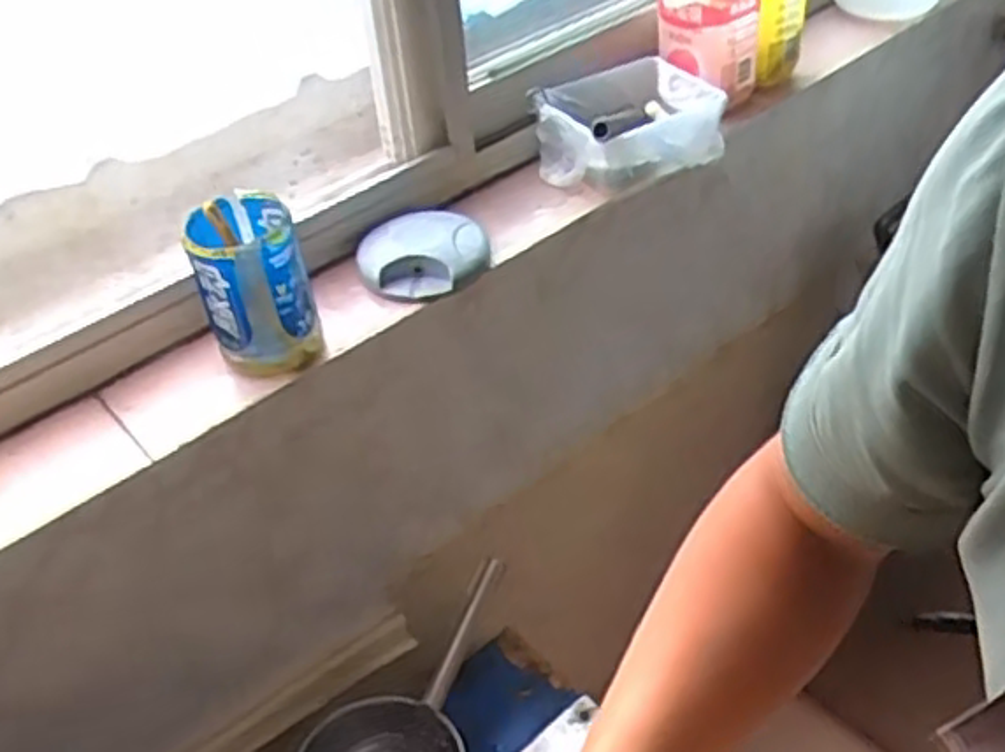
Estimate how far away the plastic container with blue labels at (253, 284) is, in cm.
81.2
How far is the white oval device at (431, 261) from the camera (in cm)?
91.0
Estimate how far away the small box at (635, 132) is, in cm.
102.1
